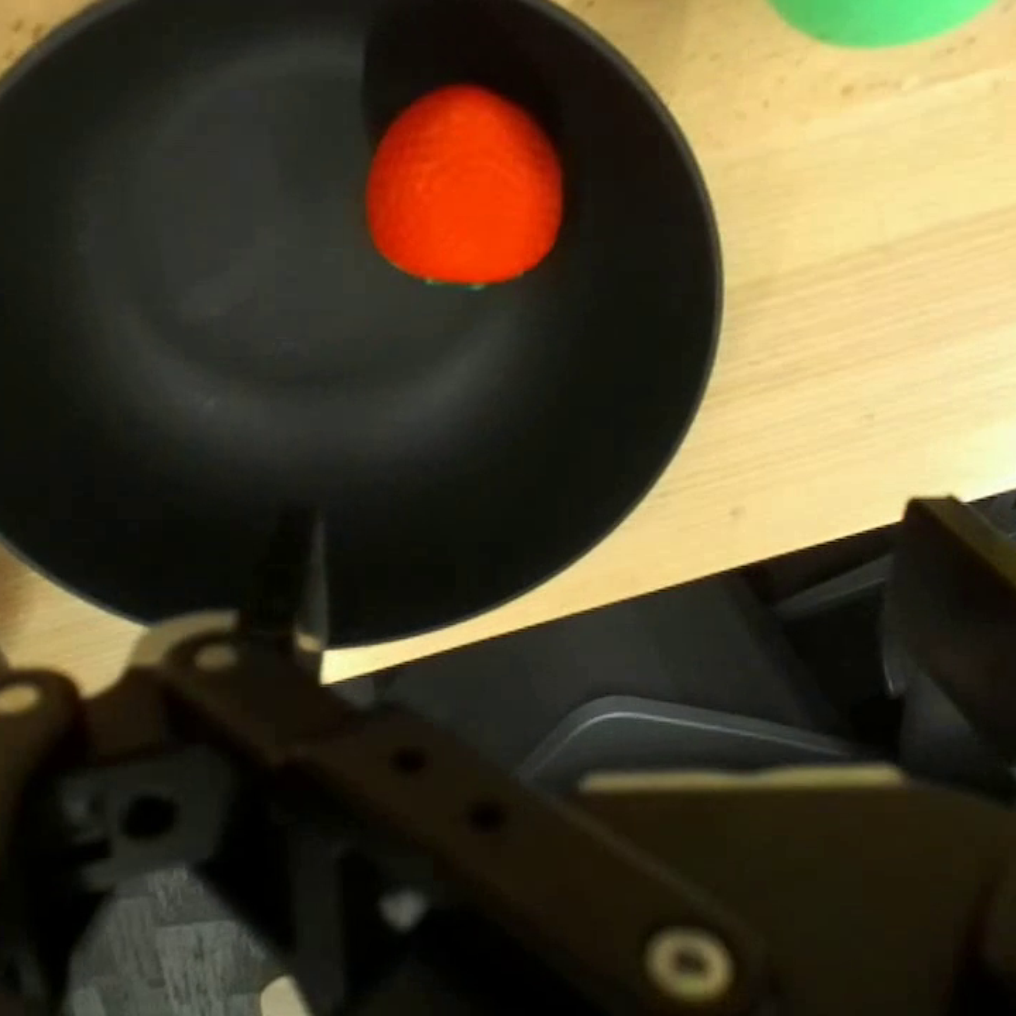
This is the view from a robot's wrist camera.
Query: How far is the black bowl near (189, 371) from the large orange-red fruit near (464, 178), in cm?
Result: 10.2
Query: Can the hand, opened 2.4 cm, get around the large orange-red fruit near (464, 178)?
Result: No.
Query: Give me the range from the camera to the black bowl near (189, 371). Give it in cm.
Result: 28.3
